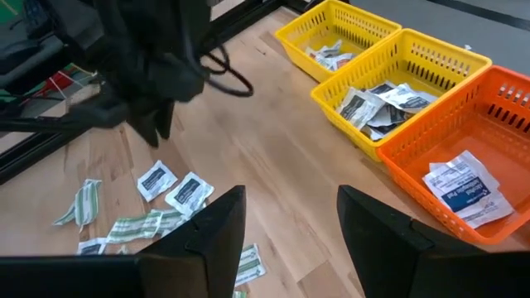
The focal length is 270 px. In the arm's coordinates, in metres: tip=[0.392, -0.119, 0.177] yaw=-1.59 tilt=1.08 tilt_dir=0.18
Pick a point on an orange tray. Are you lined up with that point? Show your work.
Orange tray: at (477, 122)
Spot straight below the gripper: (352, 289)
Error right in the picture ≈ 0.165 m
Error up in the picture ≈ 0.151 m
Picture right, in the arm's axes = (cos(yaw), sin(yaw)) = (cos(-1.59), sin(-1.59)) = (-0.019, -1.000)
Picture up, in the arm's axes = (-sin(yaw), cos(yaw)) = (1.000, -0.019)
Move = error right · picture right + error up · picture up = 0.165 · (-0.019, -1.000) + 0.151 · (1.000, -0.019) = (0.148, -0.168) m
Goal = tip + move = (0.392, -0.119) + (0.148, -0.168) = (0.540, -0.287) m
Length of the move = √(0.148² + (-0.168)²) = 0.224 m
Lined up (within 0.02 m)? 0.224 ≥ 0.02, so no
